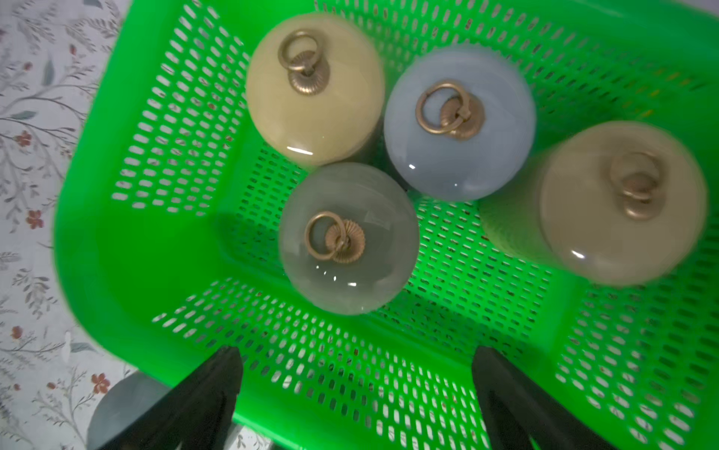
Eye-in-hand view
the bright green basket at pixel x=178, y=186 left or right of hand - left
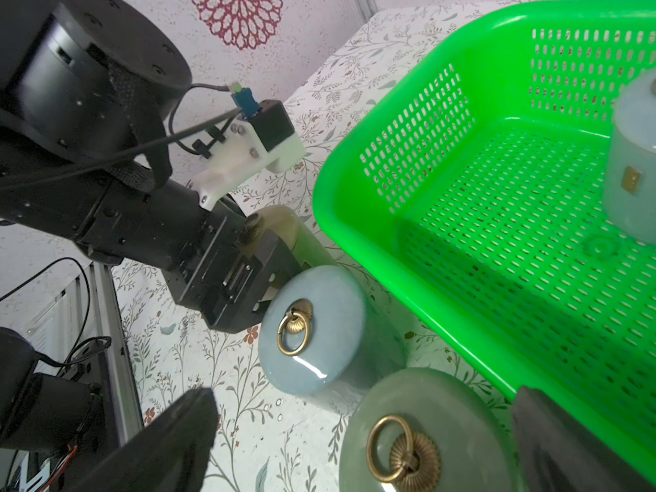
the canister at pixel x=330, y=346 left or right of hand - left
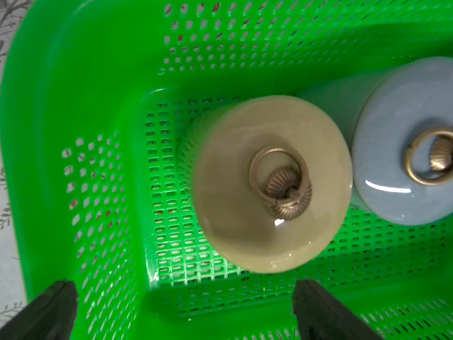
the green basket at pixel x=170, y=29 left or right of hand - left
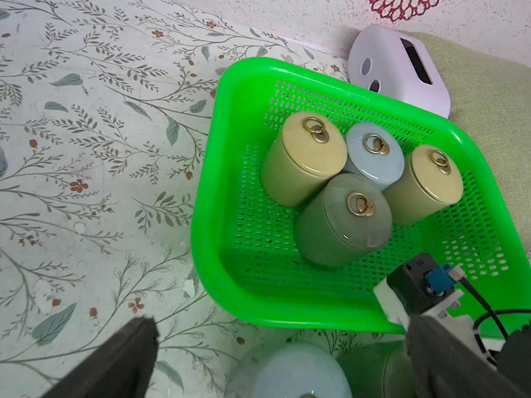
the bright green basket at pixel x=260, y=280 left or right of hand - left
